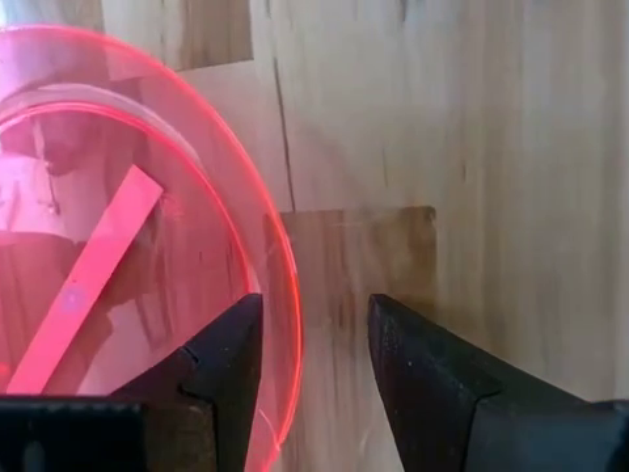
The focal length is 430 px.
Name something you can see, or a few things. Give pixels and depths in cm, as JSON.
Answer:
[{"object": "pink plate", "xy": [75, 256], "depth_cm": 13.4}]

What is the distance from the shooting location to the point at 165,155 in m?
0.12

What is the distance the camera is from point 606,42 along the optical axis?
101mm

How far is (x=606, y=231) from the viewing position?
10.6cm

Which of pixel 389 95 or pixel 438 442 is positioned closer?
pixel 438 442

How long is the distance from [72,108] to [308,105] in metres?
0.08

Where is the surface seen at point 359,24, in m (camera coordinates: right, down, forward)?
(0.011, -0.054, 0.110)

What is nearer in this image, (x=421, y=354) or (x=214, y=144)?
(x=421, y=354)

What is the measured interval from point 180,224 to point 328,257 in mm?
47

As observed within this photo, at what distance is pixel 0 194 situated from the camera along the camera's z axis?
13.6cm

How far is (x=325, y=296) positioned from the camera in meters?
0.12

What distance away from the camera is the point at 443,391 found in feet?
0.23

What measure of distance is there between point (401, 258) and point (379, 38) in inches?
2.25

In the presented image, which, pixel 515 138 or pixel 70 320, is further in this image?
pixel 70 320

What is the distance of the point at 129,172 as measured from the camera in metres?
0.13

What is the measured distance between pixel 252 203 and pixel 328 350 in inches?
1.90

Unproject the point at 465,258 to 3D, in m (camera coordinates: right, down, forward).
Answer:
(0.039, 0.006, 0.113)

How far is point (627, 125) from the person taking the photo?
0.336 feet
